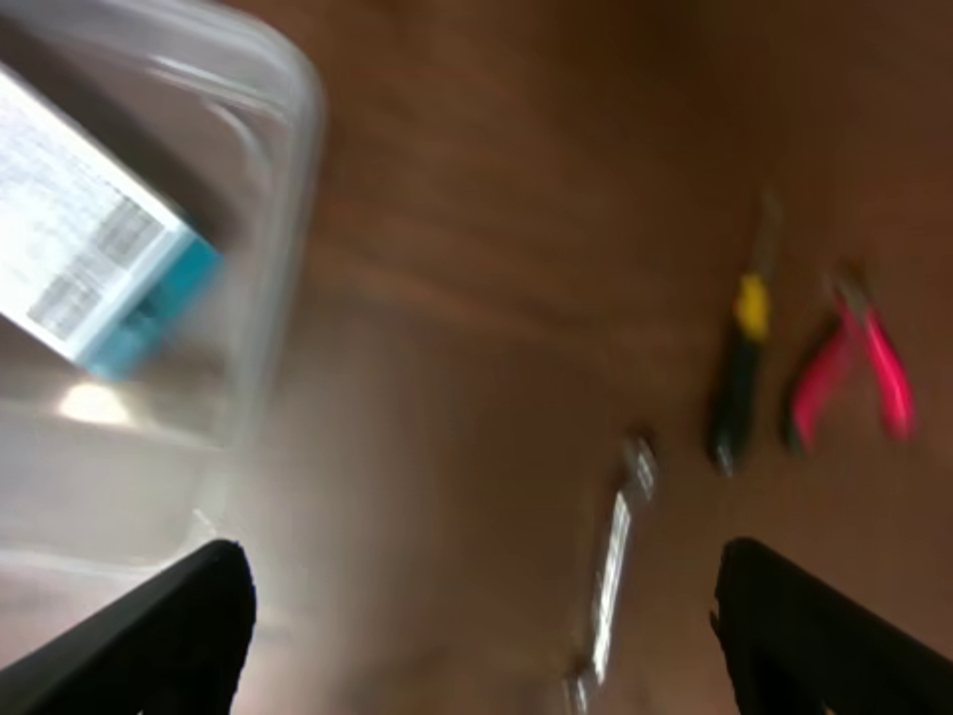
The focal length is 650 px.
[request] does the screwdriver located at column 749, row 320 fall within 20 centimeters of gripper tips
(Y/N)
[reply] N
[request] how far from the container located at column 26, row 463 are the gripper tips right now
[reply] About 289 millimeters from the container located at column 26, row 463.
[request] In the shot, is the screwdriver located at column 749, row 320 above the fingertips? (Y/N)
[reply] Y.
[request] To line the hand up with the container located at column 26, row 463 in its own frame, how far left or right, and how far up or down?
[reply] The sideways and vertical offset from the gripper's axis to the container located at column 26, row 463 is 208 millimeters to the left and 98 millimeters down.
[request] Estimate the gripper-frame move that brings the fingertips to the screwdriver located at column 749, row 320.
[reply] It's 144 millimeters to the right, 53 millimeters down and 245 millimeters forward.
